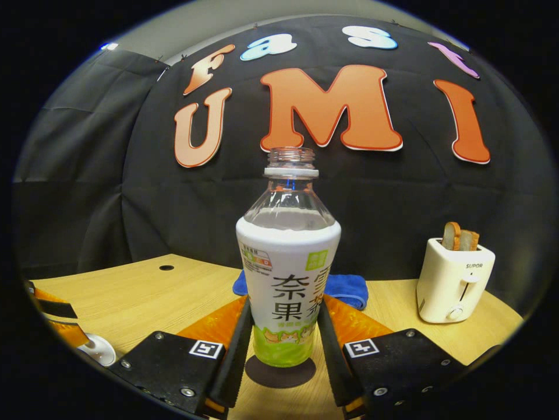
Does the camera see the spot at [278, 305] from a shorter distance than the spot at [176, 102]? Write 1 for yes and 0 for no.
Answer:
1
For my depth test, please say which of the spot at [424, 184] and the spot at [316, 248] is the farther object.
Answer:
The spot at [424, 184].
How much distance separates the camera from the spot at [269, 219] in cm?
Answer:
~8.9 cm.
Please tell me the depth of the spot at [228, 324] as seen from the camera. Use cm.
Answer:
~9.6 cm.
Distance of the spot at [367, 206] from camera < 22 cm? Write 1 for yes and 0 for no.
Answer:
0
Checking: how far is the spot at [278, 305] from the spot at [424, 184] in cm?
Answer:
~40.2 cm.
